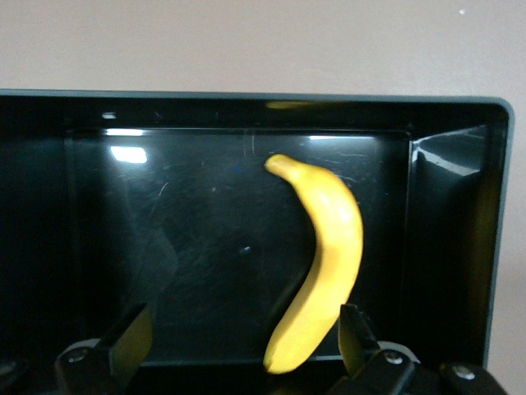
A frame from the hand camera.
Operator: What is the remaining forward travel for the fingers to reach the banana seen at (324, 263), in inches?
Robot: roughly 3.6 inches
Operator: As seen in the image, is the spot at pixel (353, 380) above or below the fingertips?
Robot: below
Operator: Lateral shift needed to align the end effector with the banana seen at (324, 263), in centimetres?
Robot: 5.7 centimetres to the right
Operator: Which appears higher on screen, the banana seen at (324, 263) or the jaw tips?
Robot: the banana seen at (324, 263)
